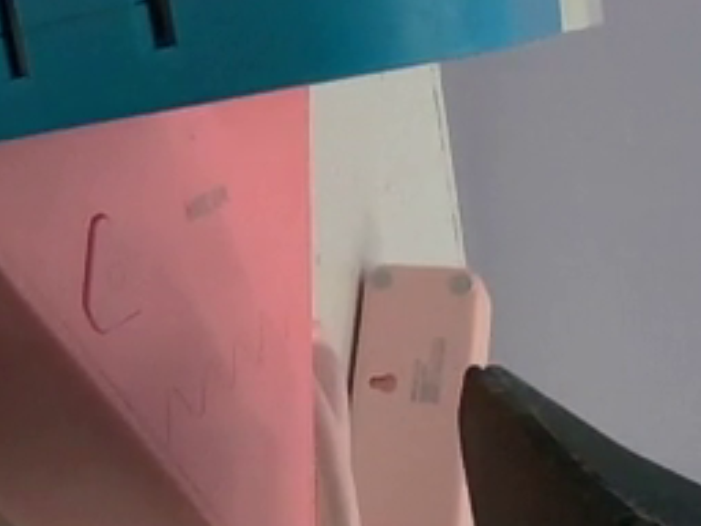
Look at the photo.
Question: distance from camera to pixel column 261, row 289? A rough figure will do.
Answer: 17 cm

Question: Which of these two is further from the camera: pixel column 381, row 190, pixel column 521, row 442?
Answer: pixel column 381, row 190

Question: Depth to pixel column 190, row 138, please. A rough figure will do.
Answer: 15 cm

Question: Which is the more distant of pixel column 499, row 417 and pixel column 642, row 99?
Answer: pixel column 642, row 99

Question: What's the z-distance of pixel column 598, row 341 from the camera? A rough figure will do.
Answer: 68 cm

Question: What distance is there between pixel column 642, row 99 and pixel column 521, row 442? A rough figure will do.
Answer: 46 cm

